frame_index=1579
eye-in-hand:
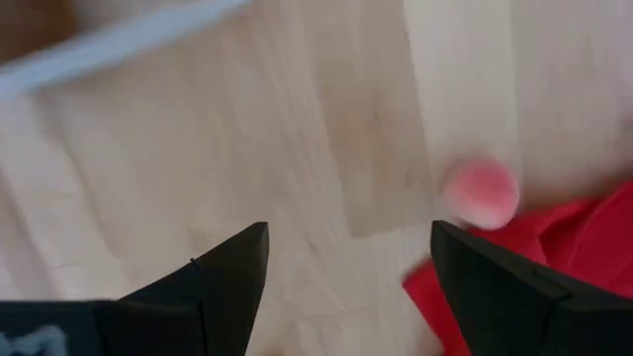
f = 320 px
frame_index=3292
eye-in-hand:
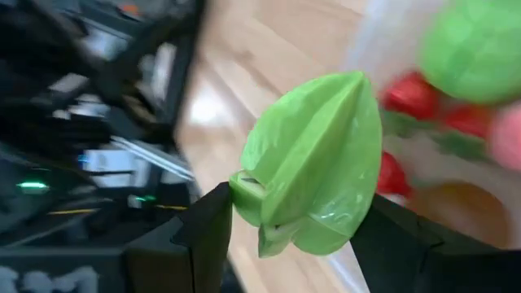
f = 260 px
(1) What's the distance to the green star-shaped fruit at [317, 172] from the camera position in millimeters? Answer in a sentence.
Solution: It's roughly 79 millimeters from the lens.
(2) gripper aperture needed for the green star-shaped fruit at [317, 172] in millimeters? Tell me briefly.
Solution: About 44 millimeters.
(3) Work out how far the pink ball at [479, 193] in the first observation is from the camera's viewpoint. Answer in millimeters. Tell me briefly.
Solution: About 149 millimeters.
